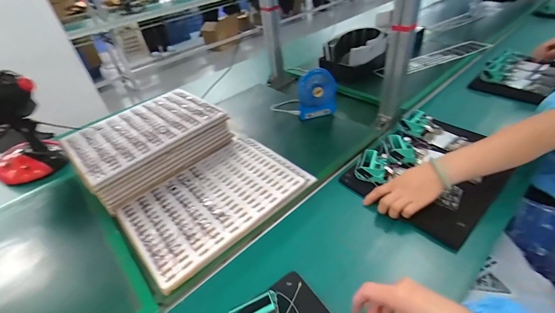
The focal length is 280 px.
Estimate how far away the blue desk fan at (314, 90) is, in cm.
79.5
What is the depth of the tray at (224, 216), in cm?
59.4
